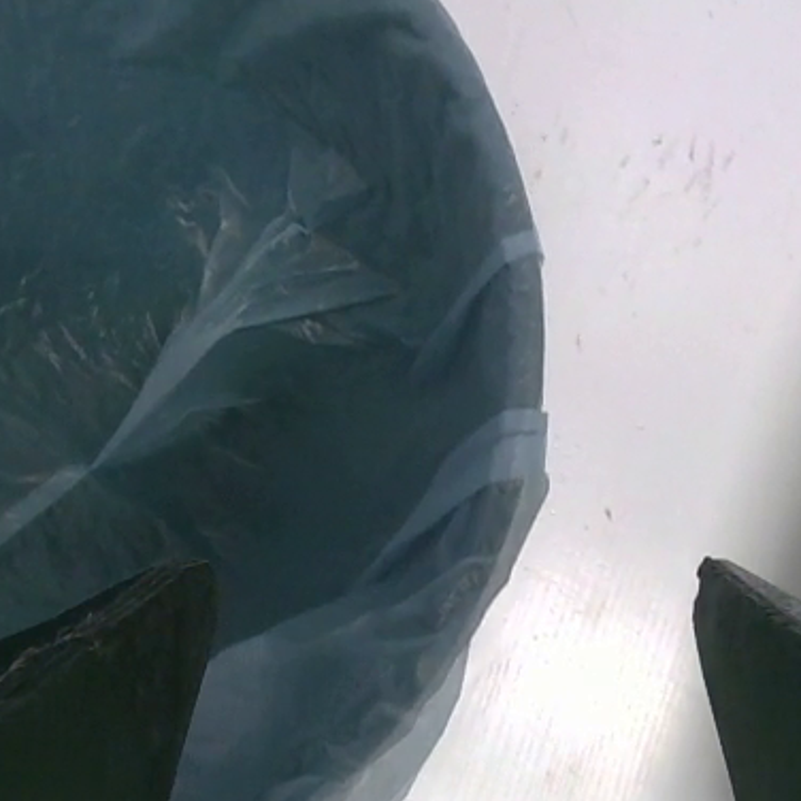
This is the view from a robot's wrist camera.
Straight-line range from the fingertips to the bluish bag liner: 217 millimeters.
